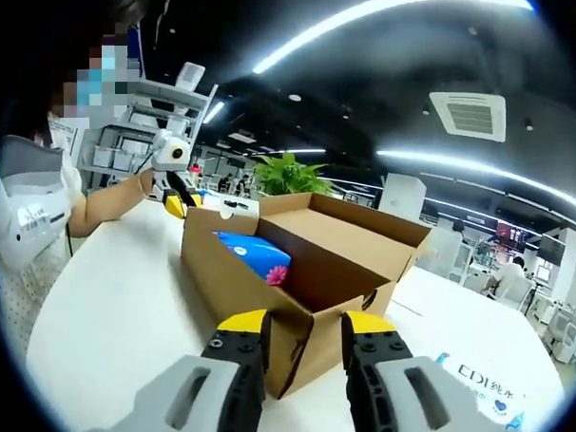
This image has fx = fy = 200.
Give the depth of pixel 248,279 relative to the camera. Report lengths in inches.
5.6
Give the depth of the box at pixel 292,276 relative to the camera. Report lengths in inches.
12.2
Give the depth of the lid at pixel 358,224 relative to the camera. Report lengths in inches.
15.1
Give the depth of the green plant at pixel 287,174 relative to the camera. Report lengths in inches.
32.9
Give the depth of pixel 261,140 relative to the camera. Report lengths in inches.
210.9
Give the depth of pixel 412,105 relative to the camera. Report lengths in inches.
83.8
